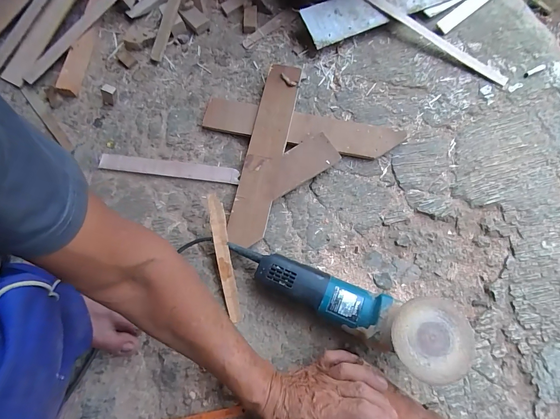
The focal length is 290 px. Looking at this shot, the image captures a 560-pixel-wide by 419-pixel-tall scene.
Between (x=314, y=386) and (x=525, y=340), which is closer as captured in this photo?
(x=314, y=386)

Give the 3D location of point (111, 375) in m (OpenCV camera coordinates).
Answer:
(-0.250, 0.248, 0.436)

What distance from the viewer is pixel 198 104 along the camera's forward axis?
0.560 metres

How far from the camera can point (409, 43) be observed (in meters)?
0.590

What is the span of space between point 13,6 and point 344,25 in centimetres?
71.0

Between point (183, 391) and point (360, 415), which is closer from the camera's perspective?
point (360, 415)

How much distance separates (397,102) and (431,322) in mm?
398

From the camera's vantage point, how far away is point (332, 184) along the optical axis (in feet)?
1.693

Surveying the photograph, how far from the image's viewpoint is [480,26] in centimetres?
58.8

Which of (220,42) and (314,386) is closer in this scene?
(314,386)

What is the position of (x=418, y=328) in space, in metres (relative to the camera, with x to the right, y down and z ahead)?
(0.160, 0.137, 0.337)

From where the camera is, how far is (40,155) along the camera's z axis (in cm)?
20.5

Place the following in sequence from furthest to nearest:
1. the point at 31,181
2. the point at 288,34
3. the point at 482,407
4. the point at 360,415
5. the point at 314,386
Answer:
the point at 288,34
the point at 482,407
the point at 314,386
the point at 360,415
the point at 31,181

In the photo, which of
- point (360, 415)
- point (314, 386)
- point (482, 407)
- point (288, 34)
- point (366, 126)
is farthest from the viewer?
point (288, 34)

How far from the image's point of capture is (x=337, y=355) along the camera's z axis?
1.275 feet

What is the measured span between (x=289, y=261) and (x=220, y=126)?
281 millimetres

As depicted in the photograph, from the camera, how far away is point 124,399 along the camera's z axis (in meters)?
0.427

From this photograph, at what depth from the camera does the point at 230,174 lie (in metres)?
0.521

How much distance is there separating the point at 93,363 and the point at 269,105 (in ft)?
1.647

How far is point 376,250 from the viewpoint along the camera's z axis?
19.22 inches

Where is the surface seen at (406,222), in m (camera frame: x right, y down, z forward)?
(0.211, 0.022, 0.490)

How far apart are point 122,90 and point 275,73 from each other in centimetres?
30.0

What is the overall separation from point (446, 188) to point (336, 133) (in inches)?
8.24
